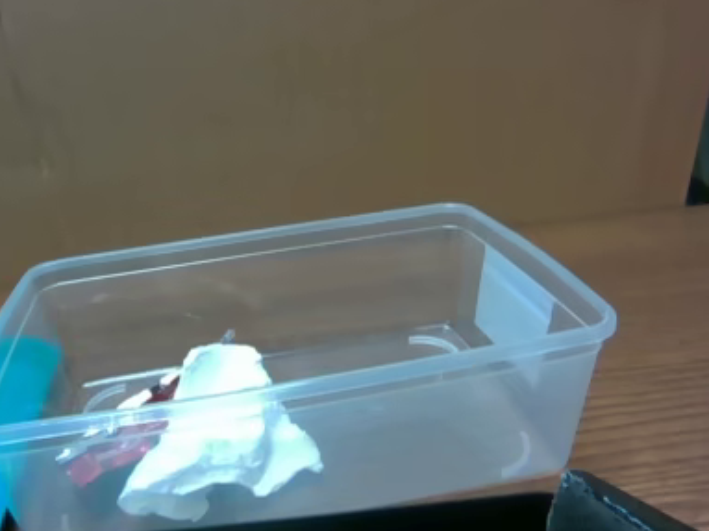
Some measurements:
- In this picture, how far from the camera is the tissue at (219, 433) in meters? Answer in a sentence.
- Relative to the camera, the tissue at (219, 433) sits at a depth of 0.271 meters.
- Would you say the point at (417, 452) or the point at (206, 369) is farther from the camera? Answer in a sentence.
- Between the point at (417, 452) and the point at (206, 369), the object deeper in the scene is the point at (206, 369).
- How far away from the viewer does the point at (374, 58) sit in meters? Answer in a sentence.
- The range from the camera to the point at (374, 58) is 0.571 meters.
- is the point at (213, 289) behind the point at (569, 28) depth-wise
- No.
- Can you estimate how far the tissue at (219, 433) is from the point at (374, 58) in meters? Answer in a sentence.
- Between the point at (374, 58) and the tissue at (219, 433), the distance is 0.412 meters.
